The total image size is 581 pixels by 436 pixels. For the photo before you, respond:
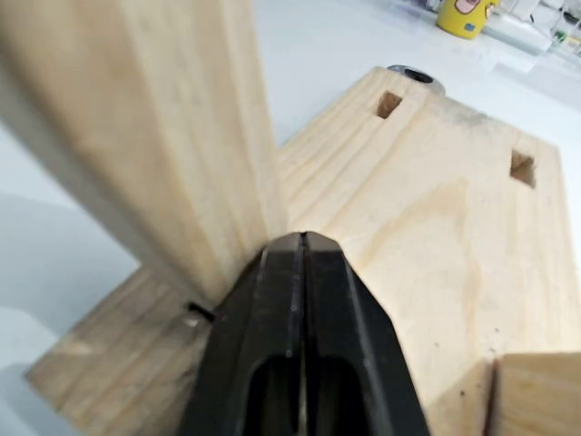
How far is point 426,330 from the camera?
0.095 metres

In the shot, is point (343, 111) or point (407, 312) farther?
point (343, 111)

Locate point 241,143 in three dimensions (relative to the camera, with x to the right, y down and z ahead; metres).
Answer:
(-0.012, -0.021, 0.066)

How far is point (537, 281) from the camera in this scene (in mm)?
114

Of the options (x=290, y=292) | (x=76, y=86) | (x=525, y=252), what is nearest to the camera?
(x=76, y=86)

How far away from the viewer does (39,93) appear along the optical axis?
0.124 ft

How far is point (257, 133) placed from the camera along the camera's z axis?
0.229 feet

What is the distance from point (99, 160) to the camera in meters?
0.046

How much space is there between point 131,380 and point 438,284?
104 millimetres

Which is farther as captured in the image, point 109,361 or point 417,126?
point 417,126

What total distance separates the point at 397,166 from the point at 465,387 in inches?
3.76

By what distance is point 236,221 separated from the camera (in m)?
0.071

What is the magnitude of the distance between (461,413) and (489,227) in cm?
8.1

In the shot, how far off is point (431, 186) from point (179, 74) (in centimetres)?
11.9

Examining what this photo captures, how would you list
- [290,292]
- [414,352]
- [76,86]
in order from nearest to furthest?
[76,86] < [290,292] < [414,352]

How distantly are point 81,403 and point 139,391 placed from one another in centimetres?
1.3

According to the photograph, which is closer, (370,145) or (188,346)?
(188,346)

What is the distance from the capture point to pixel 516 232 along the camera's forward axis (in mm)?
127

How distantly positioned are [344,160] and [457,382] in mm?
99

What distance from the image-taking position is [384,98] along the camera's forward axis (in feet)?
0.587

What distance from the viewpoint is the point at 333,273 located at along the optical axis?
2.61 inches

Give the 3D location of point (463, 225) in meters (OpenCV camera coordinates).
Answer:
(0.075, -0.003, 0.123)

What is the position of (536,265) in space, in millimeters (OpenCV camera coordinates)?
(104, 14, 118)
